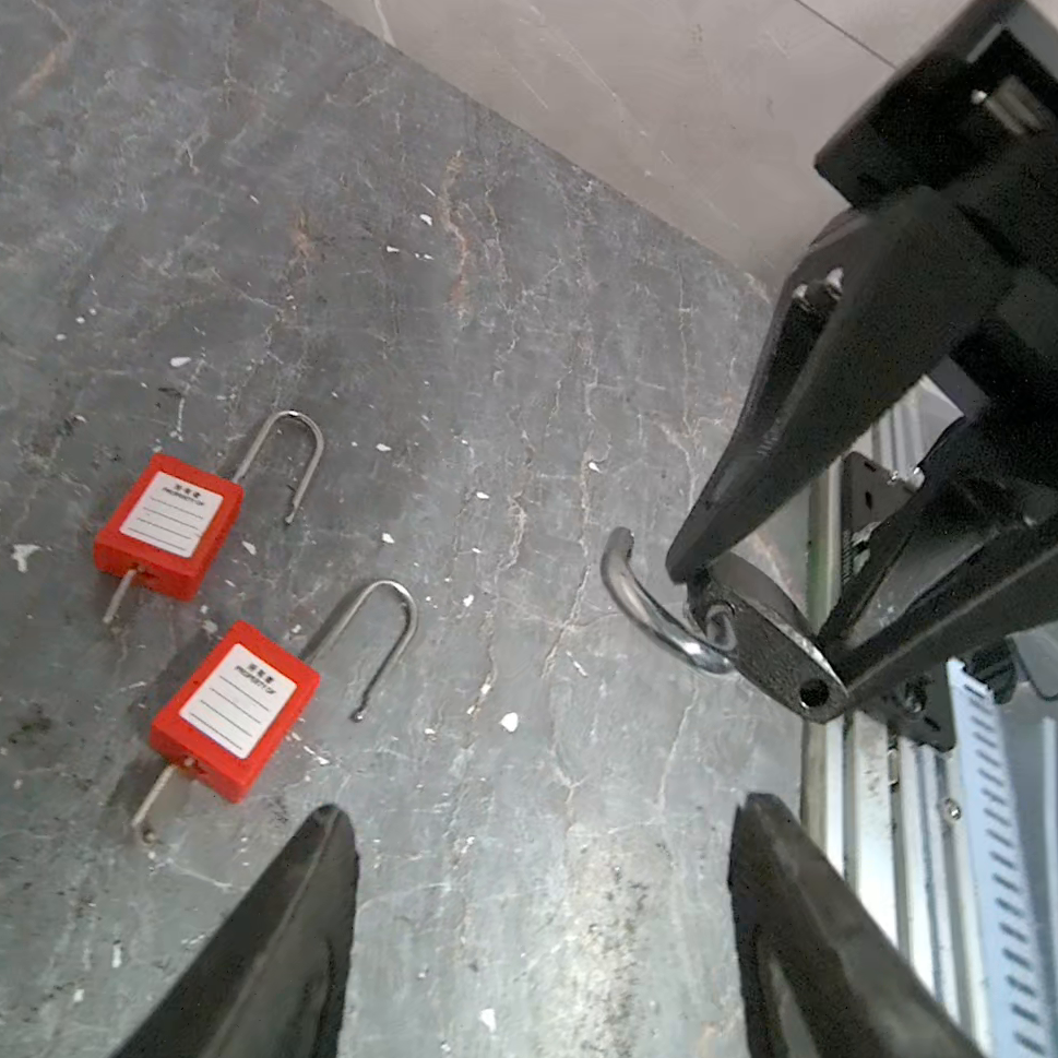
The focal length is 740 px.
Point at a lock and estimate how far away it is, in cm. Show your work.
Position in the image: (165, 535)
Edges: (157, 453), (224, 542)
Apparent size = √((224 - 157)² + (542 - 453)²) = 111 px
Physical size ≈ 4.6 cm
Depth = focal length × physical size / apparent size = 740 × 4.6 / 111 = 30.7 cm
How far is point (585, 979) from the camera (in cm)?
27.5
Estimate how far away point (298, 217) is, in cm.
45.6
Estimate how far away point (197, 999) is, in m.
0.063
